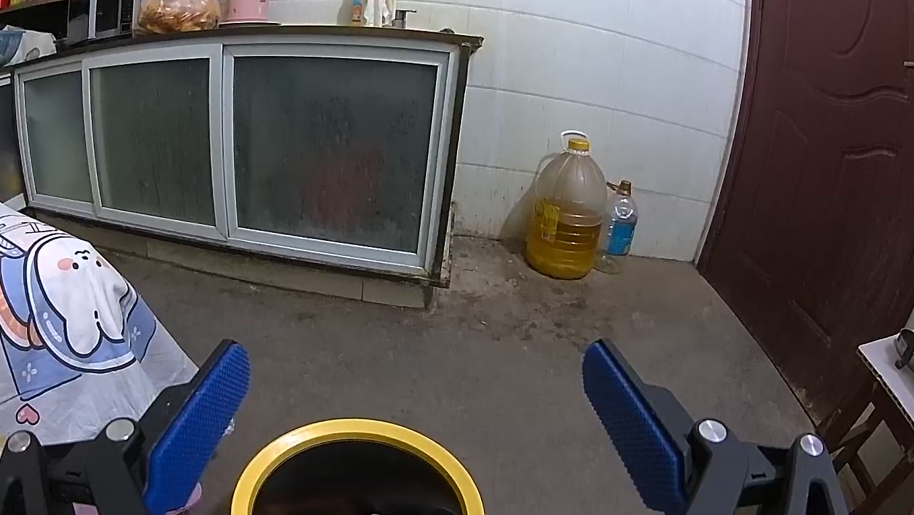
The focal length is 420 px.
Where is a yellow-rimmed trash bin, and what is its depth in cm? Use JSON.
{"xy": [465, 511], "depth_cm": 39.1}
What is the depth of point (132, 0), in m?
1.12
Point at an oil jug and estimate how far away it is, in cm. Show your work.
Pixel: (565, 210)
Endpoints: (557, 277), (579, 131)
Span in pixels = √((579 − 557)² + (277 − 131)²) = 148 px
Real span ≈ 53.9 cm
Depth = focal length × real span ÷ span in pixels = 420 × 53.9 ÷ 148 = 153.0 cm
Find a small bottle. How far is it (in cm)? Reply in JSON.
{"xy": [618, 225], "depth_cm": 148.0}
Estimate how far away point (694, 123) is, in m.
1.43
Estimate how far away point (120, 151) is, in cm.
110.5
